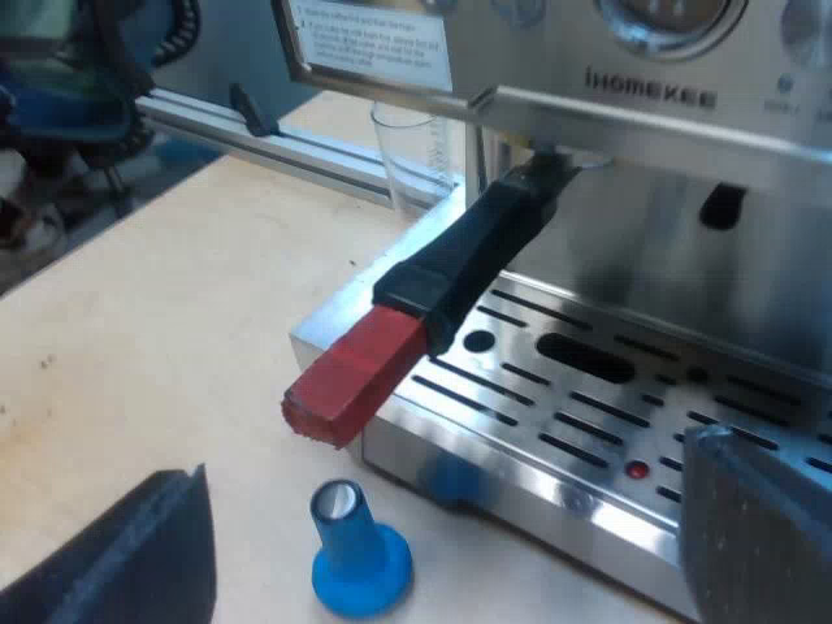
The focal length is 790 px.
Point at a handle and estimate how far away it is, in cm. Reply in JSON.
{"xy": [484, 247], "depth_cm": 27.4}
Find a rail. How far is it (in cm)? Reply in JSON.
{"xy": [312, 154], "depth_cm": 67.1}
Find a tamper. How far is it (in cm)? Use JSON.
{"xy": [354, 546], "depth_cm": 36.5}
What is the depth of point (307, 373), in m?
0.24
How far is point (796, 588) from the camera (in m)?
0.08
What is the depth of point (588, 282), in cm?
44.4
